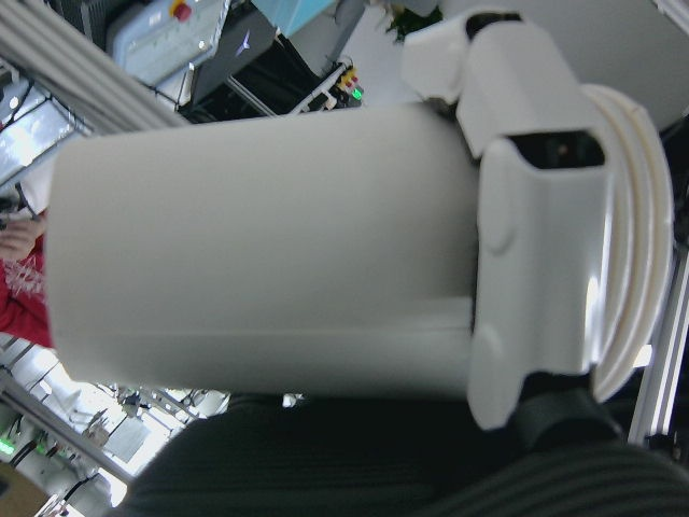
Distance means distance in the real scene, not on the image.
The spot at pixel 150,209 and the spot at pixel 285,167 are three centimetres apart.
The spot at pixel 498,341 has a depth from the camera of nine centimetres.
From where the picture was taken, the spot at pixel 398,204 is about eleven centimetres away.
